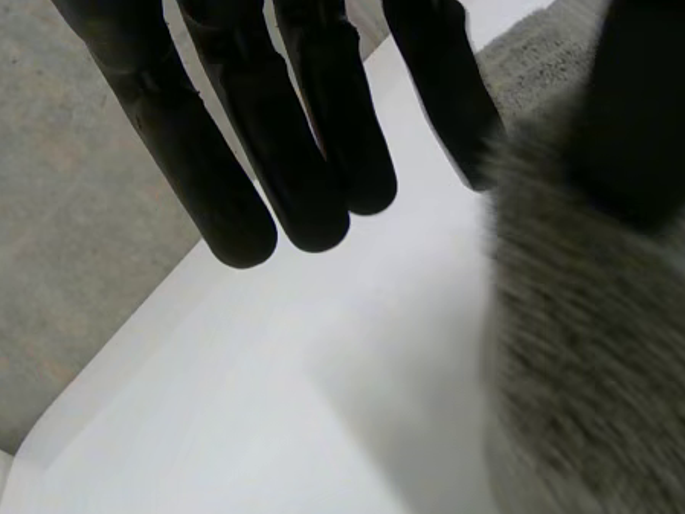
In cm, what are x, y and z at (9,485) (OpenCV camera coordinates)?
(-27.1, 18.8, 51.4)

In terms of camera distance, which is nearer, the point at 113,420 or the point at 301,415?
the point at 301,415

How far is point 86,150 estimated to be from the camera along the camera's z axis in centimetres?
57.6

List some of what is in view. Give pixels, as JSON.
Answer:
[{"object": "towel", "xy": [644, 443]}]

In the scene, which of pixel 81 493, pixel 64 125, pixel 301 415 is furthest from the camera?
pixel 64 125

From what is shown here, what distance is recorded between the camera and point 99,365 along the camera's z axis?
569 millimetres

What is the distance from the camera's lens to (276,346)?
0.30 metres

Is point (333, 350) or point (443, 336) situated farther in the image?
point (333, 350)

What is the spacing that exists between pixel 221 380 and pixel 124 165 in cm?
34.1

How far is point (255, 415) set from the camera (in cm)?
26.5

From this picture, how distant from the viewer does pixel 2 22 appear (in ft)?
1.75

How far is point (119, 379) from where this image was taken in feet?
1.58

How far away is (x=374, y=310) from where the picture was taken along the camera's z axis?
0.25m

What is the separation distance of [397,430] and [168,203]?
47.4cm

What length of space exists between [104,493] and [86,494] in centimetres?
2.9

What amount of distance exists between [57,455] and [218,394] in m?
0.23

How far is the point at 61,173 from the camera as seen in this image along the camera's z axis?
0.57 metres

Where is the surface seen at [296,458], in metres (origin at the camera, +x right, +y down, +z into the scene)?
(-0.016, 0.073, 0.219)
